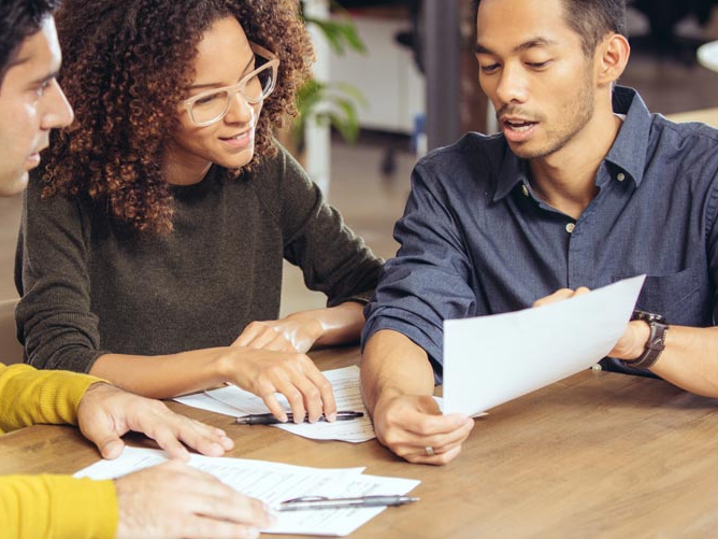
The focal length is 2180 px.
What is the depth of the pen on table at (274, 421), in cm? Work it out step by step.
Edge pixels: (234, 420), (363, 416)
Real size: about 14.5 cm
Apparent size = sqrt((363 - 234)^2 + (420 - 416)^2) = 129 px
Distance from the camera = focal length * real size / apparent size = 2180 * 14.5 / 129 = 245.0 cm
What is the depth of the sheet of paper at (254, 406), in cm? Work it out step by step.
Edge pixels: (175, 401), (360, 371)
Real size: about 21.6 cm
Apparent size = sqrt((360 - 175)^2 + (401 - 371)^2) = 187 px
Distance from the camera = focal length * real size / apparent size = 2180 * 21.6 / 187 = 251.8 cm
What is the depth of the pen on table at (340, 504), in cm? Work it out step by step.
Edge pixels: (279, 506), (417, 498)
Real size: about 14.0 cm
Apparent size = sqrt((417 - 279)^2 + (506 - 498)^2) = 138 px
Distance from the camera = focal length * real size / apparent size = 2180 * 14.0 / 138 = 221.2 cm
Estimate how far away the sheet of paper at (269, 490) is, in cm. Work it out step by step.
Edge pixels: (76, 477), (385, 508)
Real size: about 32.2 cm
Apparent size = sqrt((385 - 76)^2 + (508 - 477)^2) = 311 px
Distance from the camera = focal length * real size / apparent size = 2180 * 32.2 / 311 = 225.7 cm
